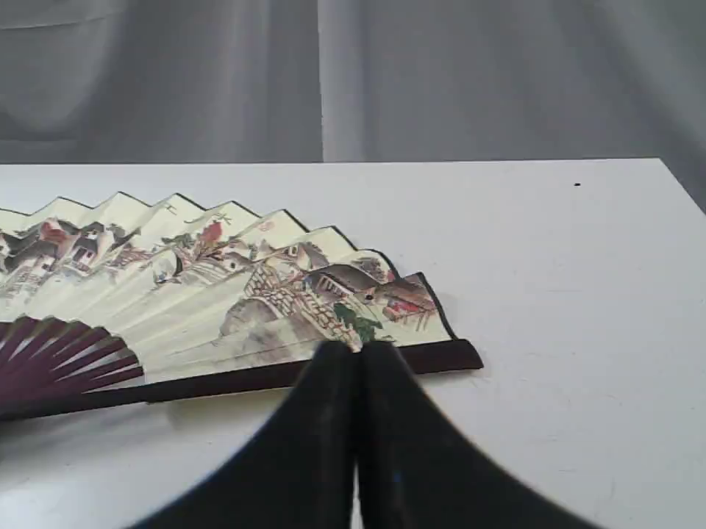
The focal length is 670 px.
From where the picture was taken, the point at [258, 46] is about 49.2 inches away.
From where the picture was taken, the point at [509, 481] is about 2.9 inches away.
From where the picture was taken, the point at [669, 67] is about 44.5 inches away.
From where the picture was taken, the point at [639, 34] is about 43.7 inches away.
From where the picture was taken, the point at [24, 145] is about 58.4 inches away.
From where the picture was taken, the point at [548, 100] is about 46.9 inches away.
